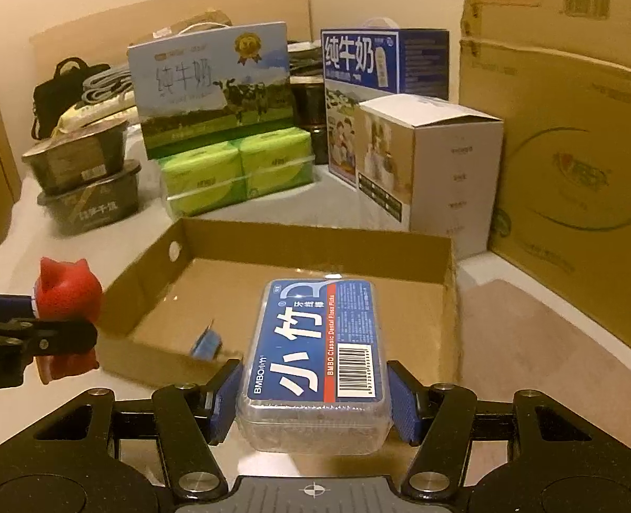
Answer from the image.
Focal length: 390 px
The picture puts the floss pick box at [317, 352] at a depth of 0.128 m.
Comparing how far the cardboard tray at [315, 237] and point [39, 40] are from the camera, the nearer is the cardboard tray at [315, 237].
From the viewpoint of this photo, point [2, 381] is 0.109 m away.
